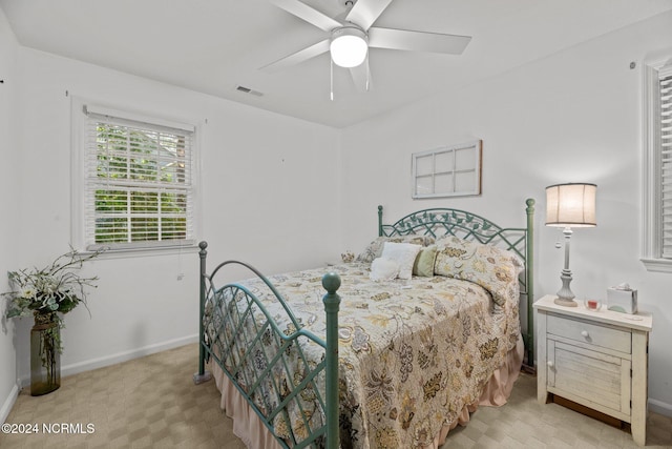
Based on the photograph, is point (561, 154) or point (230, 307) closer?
point (230, 307)

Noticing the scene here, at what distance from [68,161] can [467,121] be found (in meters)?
3.56

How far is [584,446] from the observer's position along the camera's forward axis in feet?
5.48

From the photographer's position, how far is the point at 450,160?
309 cm

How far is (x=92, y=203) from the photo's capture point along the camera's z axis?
2.57 metres

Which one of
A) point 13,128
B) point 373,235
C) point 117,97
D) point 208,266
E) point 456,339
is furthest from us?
point 373,235

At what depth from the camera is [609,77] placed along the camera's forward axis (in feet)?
7.07

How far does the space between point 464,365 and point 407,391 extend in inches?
23.7

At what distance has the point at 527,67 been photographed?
8.36 ft

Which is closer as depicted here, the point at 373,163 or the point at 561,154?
the point at 561,154

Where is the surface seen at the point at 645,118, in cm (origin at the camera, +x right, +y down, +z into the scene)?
(206, -71, 199)

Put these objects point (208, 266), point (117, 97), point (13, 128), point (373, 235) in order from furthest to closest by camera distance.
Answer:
point (373, 235) → point (208, 266) → point (117, 97) → point (13, 128)

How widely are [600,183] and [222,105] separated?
3491 mm

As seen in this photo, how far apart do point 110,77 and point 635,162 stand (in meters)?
4.14

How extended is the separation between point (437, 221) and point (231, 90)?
253cm

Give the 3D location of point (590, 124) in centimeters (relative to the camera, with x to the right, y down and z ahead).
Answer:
(190, -75, 223)

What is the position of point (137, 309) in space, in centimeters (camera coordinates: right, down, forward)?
(-184, 79, 276)

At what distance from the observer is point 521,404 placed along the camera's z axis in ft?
6.71

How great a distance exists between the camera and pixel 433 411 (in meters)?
1.53

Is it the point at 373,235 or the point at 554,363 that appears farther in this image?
the point at 373,235

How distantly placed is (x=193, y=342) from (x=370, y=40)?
10.3ft

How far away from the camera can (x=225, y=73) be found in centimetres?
270

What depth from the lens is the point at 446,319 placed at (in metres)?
1.74
